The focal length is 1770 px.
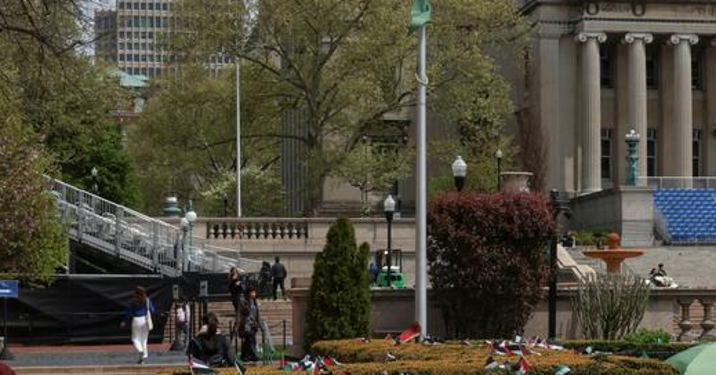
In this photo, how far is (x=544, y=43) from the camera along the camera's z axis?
237 ft

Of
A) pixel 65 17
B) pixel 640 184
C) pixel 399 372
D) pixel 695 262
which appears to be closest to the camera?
pixel 399 372

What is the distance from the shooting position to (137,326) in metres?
35.0

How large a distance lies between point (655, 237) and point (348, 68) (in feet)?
40.5

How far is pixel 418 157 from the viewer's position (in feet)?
104

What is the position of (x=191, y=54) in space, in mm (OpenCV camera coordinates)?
(-5911, -4746, 63936)

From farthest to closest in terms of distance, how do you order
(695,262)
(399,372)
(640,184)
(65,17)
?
(640,184), (695,262), (65,17), (399,372)

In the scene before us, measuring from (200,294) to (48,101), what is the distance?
6203mm

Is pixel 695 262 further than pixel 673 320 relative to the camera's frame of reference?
Yes

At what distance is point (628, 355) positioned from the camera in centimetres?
2450

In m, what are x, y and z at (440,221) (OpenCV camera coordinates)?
(1.74, 0.71, 37.20)

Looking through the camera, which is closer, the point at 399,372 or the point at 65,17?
the point at 399,372

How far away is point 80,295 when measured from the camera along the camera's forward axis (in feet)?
151

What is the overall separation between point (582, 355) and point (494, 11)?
44.4m

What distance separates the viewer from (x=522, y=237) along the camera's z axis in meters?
37.1

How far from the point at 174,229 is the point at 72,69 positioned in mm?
17600

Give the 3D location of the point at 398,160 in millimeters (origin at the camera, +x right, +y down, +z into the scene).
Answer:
(1488, -999, 65751)

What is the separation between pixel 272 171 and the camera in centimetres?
8030

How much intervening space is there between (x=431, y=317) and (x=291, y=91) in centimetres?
2724

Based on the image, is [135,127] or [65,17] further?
[135,127]

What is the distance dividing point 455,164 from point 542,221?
4246mm

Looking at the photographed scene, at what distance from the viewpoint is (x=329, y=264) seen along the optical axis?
32495mm

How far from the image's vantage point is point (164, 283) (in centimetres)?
4610
